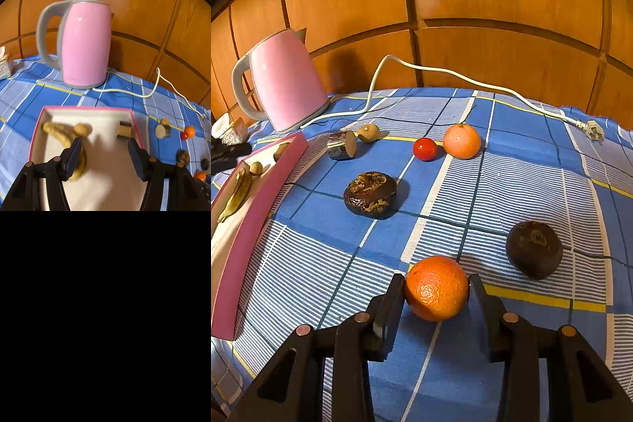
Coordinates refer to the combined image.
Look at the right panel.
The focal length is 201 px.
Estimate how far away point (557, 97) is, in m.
0.296
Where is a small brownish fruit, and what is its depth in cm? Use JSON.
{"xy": [368, 133], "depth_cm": 22.4}
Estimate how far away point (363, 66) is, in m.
0.345
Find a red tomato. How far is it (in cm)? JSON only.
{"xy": [424, 149], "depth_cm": 19.7}
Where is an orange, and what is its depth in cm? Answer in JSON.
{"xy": [437, 287], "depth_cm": 10.0}
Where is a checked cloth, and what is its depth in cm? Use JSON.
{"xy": [538, 181], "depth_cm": 18.4}
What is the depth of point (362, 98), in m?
0.348
